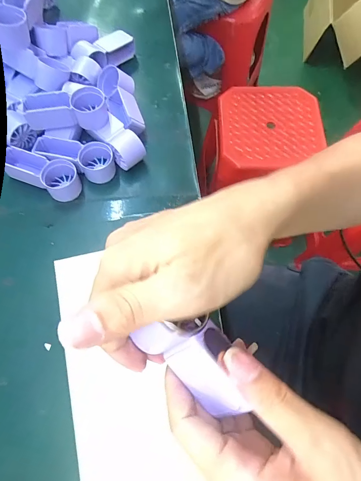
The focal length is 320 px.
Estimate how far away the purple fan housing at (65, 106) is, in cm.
37.8
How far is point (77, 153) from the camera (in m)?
0.370
